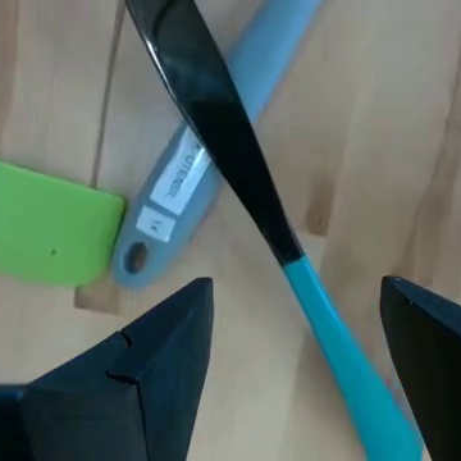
Q: If the photo were rotated 180 degrees, which side of the slim teal-handled utensil at pixel (173,31) would the teal handle at pixel (389,437) be on, left or right? Answer in JSON.
A: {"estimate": "left"}
Q: Pulling a blind down over this picture from the top, which disappears first: the slim teal-handled utensil at pixel (173,31) or the teal handle at pixel (389,437)? Answer in JSON.
A: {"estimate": "the slim teal-handled utensil"}
Q: In standard pixel coordinates, does the slim teal-handled utensil at pixel (173,31) have a larger x-coordinate than the teal handle at pixel (389,437)? Answer in JSON.
A: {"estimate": "no"}
